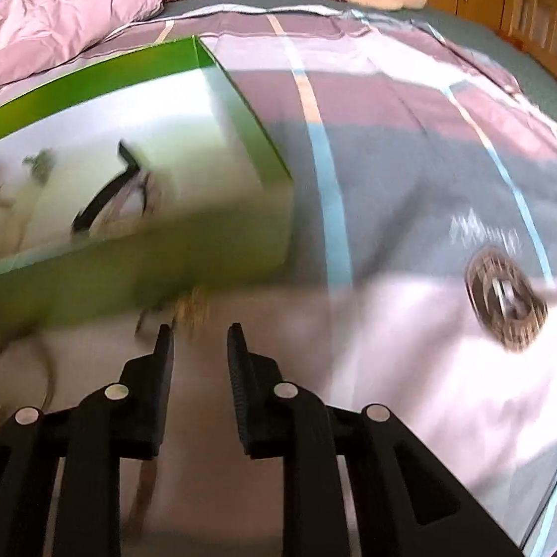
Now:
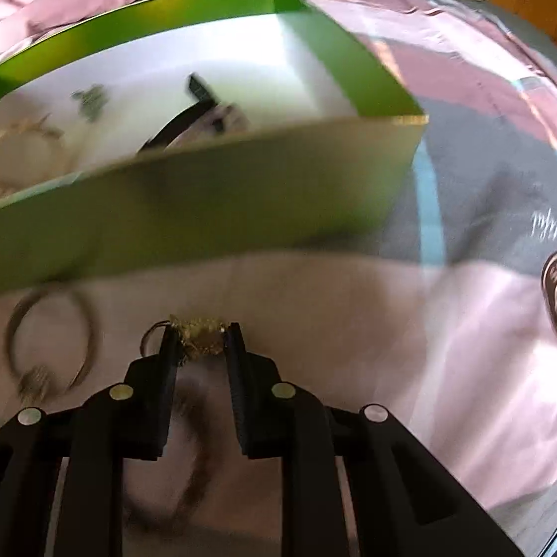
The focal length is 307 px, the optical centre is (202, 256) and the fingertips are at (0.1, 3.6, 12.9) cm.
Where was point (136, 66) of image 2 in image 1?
[79, 128]
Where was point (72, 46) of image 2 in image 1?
[24, 113]
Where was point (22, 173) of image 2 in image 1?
out of view
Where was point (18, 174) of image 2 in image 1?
out of view
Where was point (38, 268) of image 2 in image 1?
[4, 324]
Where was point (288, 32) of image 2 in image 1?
[211, 87]
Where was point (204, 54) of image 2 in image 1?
[140, 111]
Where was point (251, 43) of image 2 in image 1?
[180, 98]
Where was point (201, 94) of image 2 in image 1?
[129, 159]
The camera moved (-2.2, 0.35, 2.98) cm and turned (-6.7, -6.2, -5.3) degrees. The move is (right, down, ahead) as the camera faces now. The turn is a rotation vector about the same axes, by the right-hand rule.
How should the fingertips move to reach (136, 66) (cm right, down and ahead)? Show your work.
Match in image 1: (79, 128)
Lens distortion: too large to triangulate
Depth by eye ≈ 22.9 cm
Right of the camera ≈ -5.9 cm
Down from the camera ≈ -16.9 cm
From the fingertips = (right, down, depth) - fingertips = (-5.9, -16.9, 22.9) - (0.1, 3.6, 12.9) = (-6.0, -20.5, 10.0) cm
Between the fingers? no
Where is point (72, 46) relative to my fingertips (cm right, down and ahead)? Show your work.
Match in image 1: (24, 113)
Lens distortion: too large to triangulate
Depth by eye ≈ 20.2 cm
Right of the camera ≈ -11.2 cm
Down from the camera ≈ -18.2 cm
From the fingertips = (right, down, depth) - fingertips = (-11.2, -18.2, 20.2) - (0.1, 3.6, 12.9) = (-11.3, -21.8, 7.3) cm
Between the fingers? no
